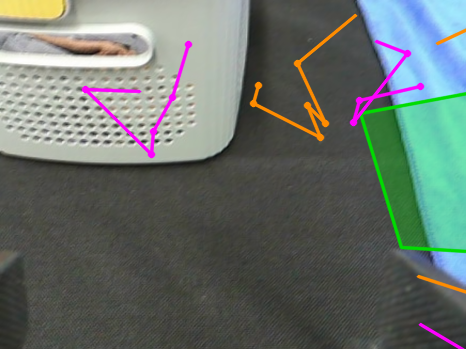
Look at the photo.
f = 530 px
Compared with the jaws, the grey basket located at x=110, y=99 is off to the left.
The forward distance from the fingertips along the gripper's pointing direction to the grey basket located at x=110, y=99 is 0.291 m.
